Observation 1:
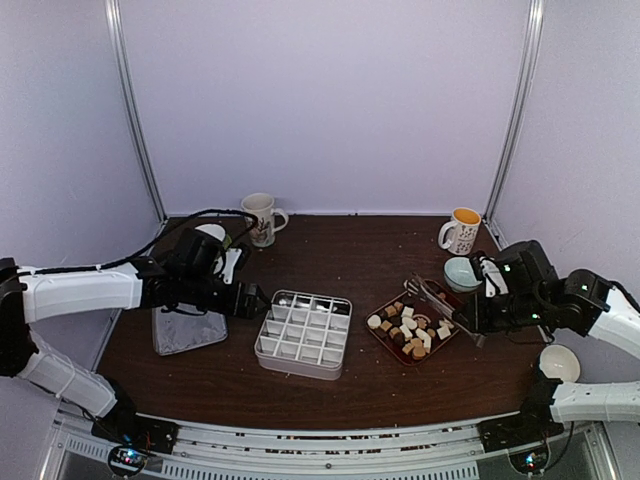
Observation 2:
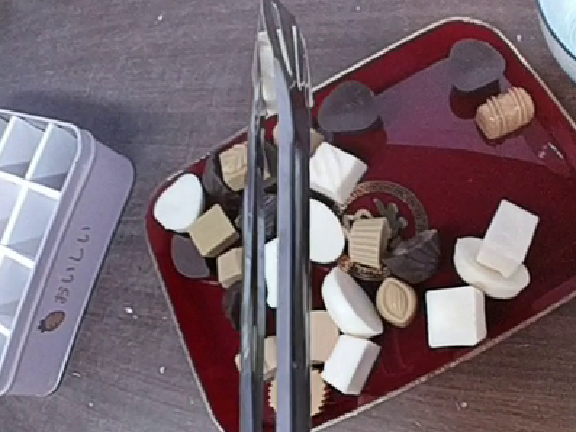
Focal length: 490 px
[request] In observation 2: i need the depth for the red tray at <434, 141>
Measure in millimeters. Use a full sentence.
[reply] The estimated depth of the red tray at <434, 141> from the camera is 265 mm.
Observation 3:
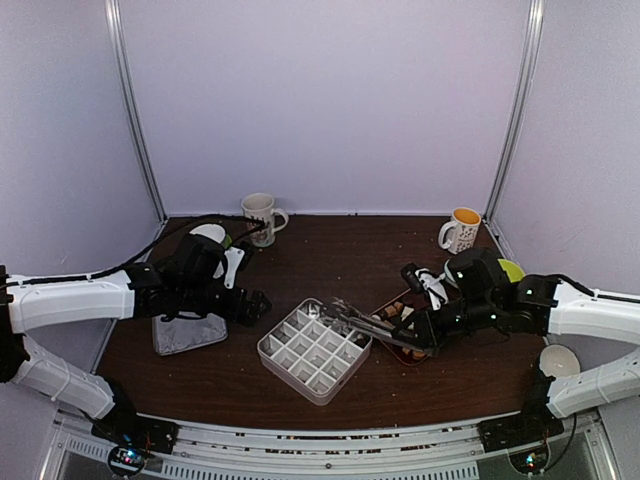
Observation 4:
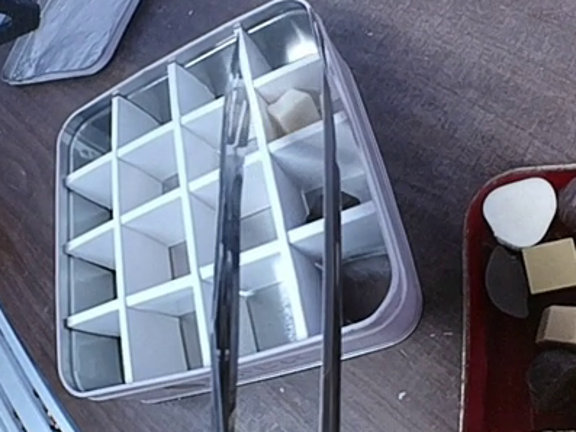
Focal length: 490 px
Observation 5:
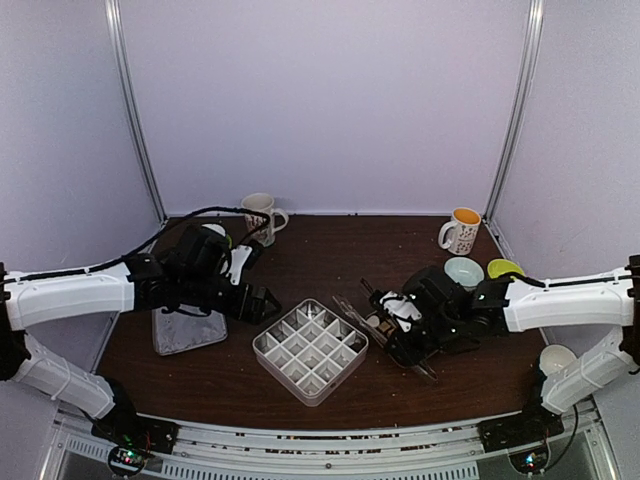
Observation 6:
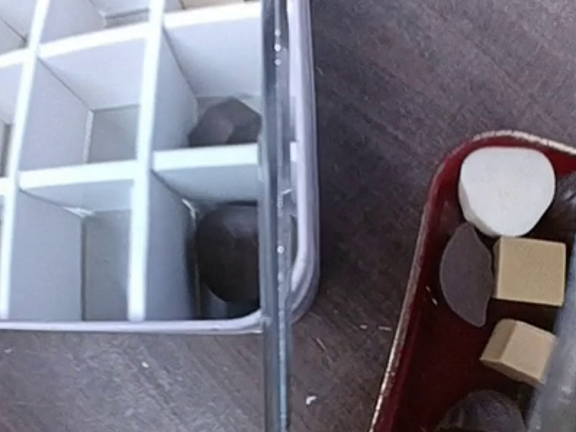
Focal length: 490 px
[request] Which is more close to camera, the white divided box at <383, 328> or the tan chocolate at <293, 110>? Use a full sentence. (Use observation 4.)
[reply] Of the white divided box at <383, 328> and the tan chocolate at <293, 110>, nearest the camera position is the white divided box.
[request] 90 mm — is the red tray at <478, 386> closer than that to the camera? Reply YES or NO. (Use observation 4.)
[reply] NO
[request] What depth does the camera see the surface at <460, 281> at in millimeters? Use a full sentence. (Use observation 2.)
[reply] The range from the camera to the surface at <460, 281> is 238 mm.
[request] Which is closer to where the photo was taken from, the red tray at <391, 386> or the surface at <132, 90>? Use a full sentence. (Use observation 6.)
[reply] Measured from the camera, the closer of the red tray at <391, 386> and the surface at <132, 90> is the red tray at <391, 386>.
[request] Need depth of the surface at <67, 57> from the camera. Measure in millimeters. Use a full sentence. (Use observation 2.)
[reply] Judging by eye, the surface at <67, 57> is 391 mm from the camera.
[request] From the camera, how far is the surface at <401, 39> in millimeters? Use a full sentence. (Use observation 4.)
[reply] The surface at <401, 39> is at a depth of 280 mm.
